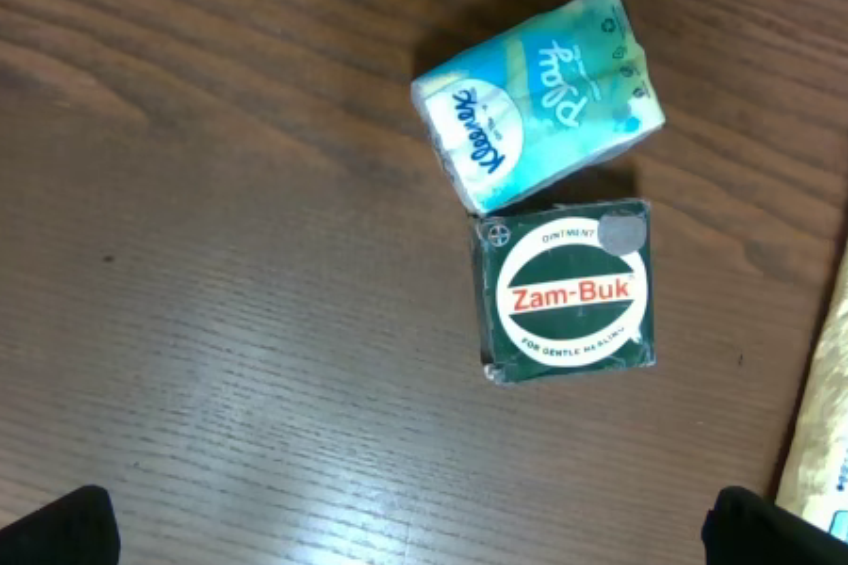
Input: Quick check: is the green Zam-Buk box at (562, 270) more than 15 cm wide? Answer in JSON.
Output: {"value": false}
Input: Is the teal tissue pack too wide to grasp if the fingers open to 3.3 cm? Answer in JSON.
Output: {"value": true}
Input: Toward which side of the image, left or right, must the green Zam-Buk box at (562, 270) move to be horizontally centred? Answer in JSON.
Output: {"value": "left"}
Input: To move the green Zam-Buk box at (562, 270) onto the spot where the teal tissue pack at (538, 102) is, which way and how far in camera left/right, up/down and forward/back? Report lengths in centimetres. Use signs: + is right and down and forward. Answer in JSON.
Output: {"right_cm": -1.3, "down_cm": -5.4, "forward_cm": -2.1}
